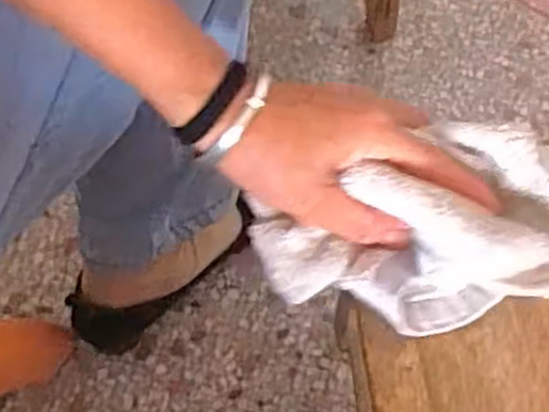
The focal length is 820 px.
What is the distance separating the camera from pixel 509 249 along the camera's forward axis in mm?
372

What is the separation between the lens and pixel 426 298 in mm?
398

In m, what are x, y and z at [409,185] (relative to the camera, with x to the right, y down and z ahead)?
(0.064, -0.010, 0.378)

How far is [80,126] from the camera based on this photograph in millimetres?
446

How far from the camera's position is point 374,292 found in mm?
383

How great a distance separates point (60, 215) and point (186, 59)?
1.558 ft

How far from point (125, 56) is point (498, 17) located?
0.586 meters

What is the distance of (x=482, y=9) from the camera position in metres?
0.847

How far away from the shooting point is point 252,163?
1.238ft

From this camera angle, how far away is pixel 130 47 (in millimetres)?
358

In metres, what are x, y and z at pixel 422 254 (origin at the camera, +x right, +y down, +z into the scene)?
(0.073, 0.024, 0.396)

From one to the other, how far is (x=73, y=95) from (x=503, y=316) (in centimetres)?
24.4

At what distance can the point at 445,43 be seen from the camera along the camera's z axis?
2.737 feet

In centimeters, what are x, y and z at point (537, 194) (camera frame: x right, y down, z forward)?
(13.0, -0.5, 39.4)

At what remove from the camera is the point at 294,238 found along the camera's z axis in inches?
15.49
